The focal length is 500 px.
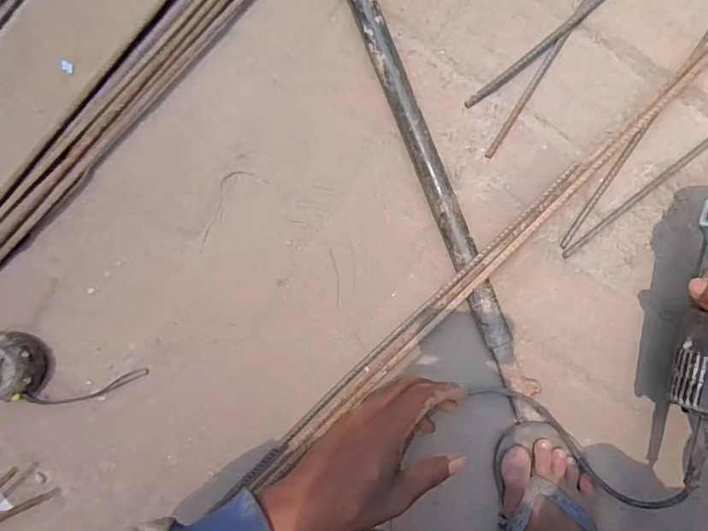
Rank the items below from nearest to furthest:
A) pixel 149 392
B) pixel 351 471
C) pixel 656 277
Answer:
pixel 351 471, pixel 656 277, pixel 149 392

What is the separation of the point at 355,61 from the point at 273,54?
0.09m

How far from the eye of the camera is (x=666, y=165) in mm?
525

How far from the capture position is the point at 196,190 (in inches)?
23.20

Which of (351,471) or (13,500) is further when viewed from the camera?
(13,500)

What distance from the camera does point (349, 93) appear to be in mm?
570

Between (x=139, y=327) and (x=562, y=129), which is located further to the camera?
(x=139, y=327)

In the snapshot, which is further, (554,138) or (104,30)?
(104,30)

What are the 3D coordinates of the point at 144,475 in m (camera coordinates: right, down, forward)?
(-0.240, 0.247, 0.596)

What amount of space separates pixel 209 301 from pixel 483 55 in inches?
16.06

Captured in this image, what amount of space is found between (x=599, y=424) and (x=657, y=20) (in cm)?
44.5

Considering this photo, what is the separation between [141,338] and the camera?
0.60 metres

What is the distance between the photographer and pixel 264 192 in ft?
1.91

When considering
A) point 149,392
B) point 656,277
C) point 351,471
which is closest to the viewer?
point 351,471

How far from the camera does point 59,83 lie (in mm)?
609

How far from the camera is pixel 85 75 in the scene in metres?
0.62

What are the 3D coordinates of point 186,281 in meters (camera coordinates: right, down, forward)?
(-0.184, 0.022, 0.591)

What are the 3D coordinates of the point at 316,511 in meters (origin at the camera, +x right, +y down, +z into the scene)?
(-0.025, 0.170, 0.335)

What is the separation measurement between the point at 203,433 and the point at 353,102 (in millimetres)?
409

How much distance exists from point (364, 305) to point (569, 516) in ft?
1.02

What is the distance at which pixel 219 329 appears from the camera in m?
0.58

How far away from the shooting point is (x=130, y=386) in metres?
0.60

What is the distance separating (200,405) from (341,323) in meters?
0.19
